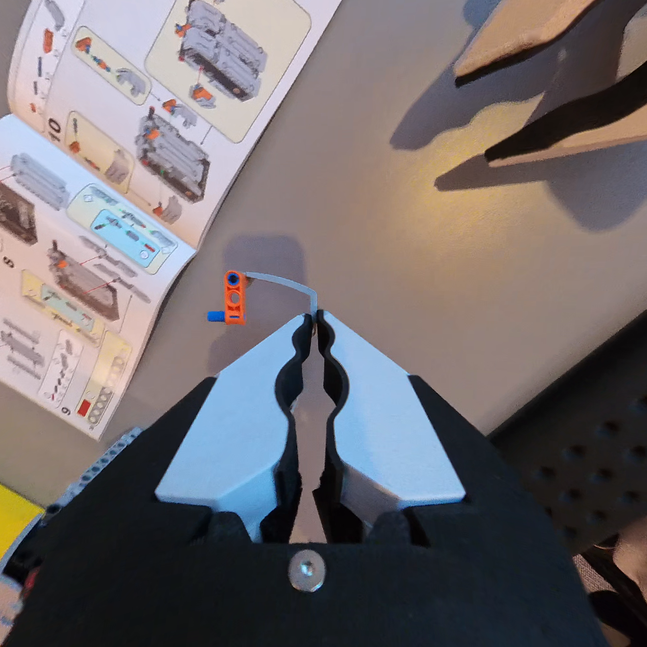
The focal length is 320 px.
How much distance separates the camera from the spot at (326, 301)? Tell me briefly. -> Approximately 20.0 cm.
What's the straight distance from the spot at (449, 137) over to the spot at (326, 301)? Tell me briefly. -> It comes to 10.4 cm.
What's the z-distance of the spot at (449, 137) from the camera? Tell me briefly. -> Around 17.0 cm.
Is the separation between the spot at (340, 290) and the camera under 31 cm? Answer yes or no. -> yes
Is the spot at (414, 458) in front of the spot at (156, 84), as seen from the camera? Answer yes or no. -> yes
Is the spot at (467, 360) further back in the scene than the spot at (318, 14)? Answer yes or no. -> yes
